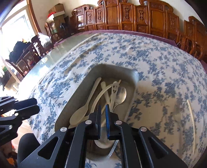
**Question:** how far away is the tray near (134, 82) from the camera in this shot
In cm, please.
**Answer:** around 20.0 cm

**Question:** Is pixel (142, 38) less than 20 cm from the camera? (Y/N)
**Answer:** N

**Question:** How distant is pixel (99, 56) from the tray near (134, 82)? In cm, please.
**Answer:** around 21.6 cm

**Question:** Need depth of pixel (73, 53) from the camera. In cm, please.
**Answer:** around 41.8 cm

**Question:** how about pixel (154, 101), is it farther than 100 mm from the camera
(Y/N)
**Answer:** Y

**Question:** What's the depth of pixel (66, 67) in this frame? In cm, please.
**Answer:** around 34.4 cm

